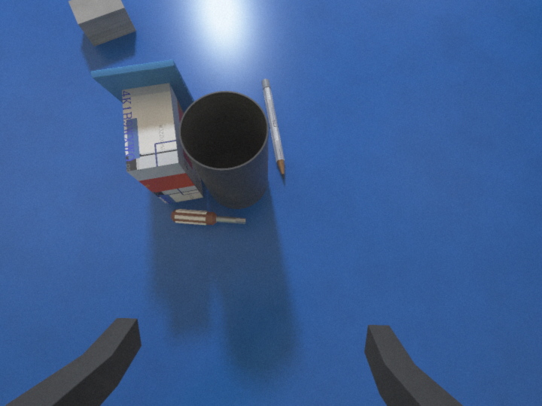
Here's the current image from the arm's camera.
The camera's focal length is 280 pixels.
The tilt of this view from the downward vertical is 16°.
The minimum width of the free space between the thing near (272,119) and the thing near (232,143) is 14 mm.
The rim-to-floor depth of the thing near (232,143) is 101 mm.
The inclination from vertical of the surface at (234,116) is 0°.
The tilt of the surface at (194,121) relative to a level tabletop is 90°.
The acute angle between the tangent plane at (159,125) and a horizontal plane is 0°.
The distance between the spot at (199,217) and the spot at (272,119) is 141 mm.
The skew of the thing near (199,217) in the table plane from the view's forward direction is 89°.
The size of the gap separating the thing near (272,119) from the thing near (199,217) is 61 mm.
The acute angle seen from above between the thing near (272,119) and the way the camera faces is 13°.
